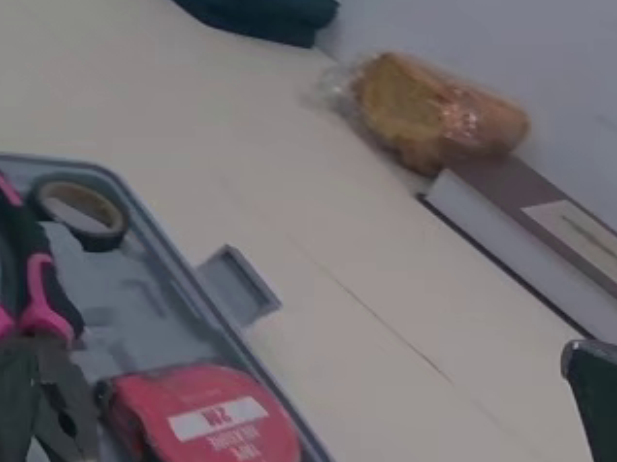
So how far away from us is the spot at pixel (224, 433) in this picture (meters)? About 0.243 m from the camera.
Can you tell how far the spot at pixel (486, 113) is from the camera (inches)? That's 25.6 in.
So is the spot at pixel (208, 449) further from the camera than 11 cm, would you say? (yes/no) Yes
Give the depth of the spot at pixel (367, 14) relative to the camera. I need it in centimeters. Around 82.7 cm.
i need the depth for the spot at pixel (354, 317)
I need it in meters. The spot at pixel (354, 317) sits about 0.406 m away.
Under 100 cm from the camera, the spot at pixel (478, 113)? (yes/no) Yes
